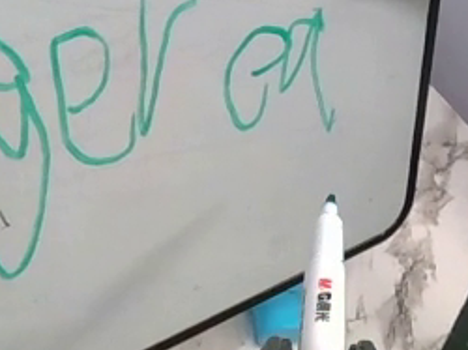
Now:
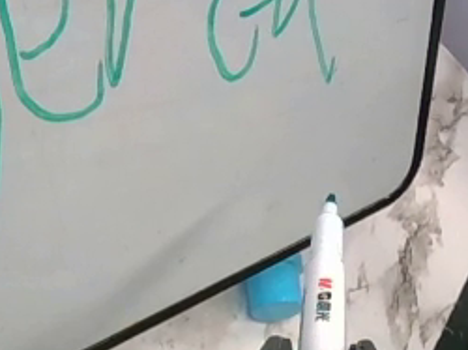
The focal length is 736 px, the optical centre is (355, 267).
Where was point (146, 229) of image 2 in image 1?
[168, 259]
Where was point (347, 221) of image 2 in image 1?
[345, 255]
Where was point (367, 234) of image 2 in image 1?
[366, 268]
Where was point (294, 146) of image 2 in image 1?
[298, 187]
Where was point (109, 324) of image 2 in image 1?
[132, 344]
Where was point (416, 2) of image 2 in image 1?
[407, 61]
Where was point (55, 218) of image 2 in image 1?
[90, 248]
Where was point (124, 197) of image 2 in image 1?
[149, 231]
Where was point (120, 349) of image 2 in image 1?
out of view
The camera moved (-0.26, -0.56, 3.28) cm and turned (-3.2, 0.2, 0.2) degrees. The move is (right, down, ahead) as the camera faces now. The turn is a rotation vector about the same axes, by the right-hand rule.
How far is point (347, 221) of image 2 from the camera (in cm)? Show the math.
In image 1: (345, 255)
Lens distortion: small
Corrected for the turn = (345, 255) rotated by (3.2, -0.2, -0.2) degrees = (342, 214)
Parallax in y = 214 − 221 = -7 px, too small to triangulate
Depth by eye ≈ 32.6 cm
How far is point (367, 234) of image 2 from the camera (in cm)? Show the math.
In image 1: (366, 268)
Lens distortion: small
Corrected for the turn = (366, 268) rotated by (3.2, -0.2, -0.2) degrees = (363, 227)
Parallax in y = 227 − 234 = -7 px, too small to triangulate
Depth by eye ≈ 44.7 cm
